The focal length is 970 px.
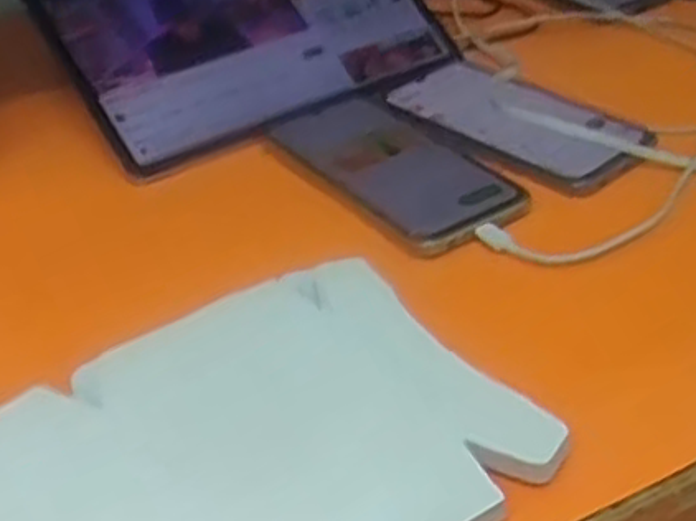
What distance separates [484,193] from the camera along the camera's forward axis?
0.542m

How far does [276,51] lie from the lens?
25.52 inches

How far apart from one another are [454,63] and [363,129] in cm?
9.9

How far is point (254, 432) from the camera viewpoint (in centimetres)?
41.2

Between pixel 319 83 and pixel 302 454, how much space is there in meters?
0.306

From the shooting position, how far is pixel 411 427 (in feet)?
1.308

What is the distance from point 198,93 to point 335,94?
8.5 centimetres

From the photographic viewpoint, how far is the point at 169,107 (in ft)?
2.029

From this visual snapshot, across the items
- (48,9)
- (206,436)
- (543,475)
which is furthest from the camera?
(48,9)

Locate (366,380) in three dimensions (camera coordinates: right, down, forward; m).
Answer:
(0.008, 0.052, 0.419)

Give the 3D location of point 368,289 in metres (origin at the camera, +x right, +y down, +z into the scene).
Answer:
(0.010, 0.014, 0.460)

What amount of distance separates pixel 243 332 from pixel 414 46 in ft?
0.990

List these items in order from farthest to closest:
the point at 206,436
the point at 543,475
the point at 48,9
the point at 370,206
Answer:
the point at 48,9 > the point at 370,206 > the point at 206,436 > the point at 543,475

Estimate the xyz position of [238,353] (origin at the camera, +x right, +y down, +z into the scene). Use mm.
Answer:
(-48, 42, 436)

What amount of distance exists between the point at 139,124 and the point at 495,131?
0.707ft

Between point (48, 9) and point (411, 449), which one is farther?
point (48, 9)

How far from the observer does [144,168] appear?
1.964 ft

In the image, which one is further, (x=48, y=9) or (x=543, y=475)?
(x=48, y=9)

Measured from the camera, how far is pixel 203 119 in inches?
24.30

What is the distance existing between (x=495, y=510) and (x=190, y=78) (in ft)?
1.233

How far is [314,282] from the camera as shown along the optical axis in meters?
0.474

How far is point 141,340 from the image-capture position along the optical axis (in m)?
0.450

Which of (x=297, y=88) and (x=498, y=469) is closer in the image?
(x=498, y=469)
